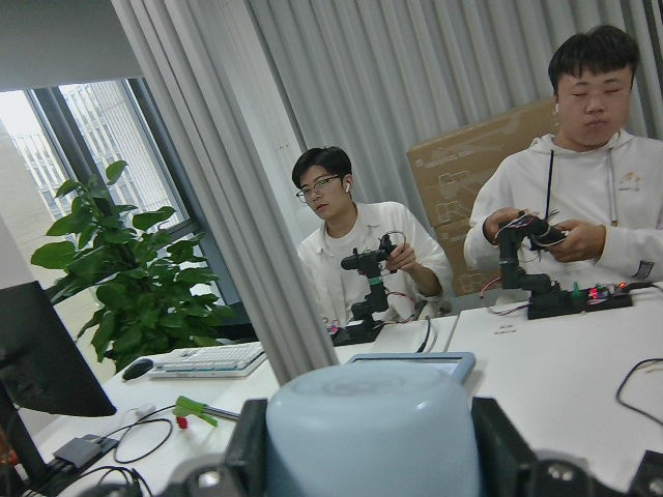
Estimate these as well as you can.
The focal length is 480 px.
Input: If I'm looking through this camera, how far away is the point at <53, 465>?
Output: 112 cm.
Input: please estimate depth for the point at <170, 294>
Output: Depth: 301 cm.
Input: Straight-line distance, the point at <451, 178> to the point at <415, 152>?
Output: About 26 cm apart.
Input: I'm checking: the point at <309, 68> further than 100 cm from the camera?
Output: yep
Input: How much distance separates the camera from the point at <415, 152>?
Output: Roughly 285 cm.
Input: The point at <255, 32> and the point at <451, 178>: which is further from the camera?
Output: My answer is the point at <255, 32>.
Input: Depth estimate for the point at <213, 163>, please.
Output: Its depth is about 42 cm.
